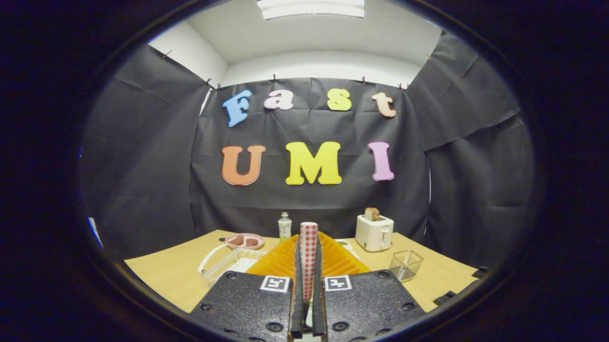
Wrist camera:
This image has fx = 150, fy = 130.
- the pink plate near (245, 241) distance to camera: 26.2 inches
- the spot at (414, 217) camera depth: 34.5 inches
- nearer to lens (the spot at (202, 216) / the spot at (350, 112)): the spot at (202, 216)
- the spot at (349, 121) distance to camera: 40.1 inches
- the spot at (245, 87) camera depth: 40.0 inches
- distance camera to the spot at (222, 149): 36.8 inches
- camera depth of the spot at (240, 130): 37.8 inches
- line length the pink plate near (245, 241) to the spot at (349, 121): 43.2 inches
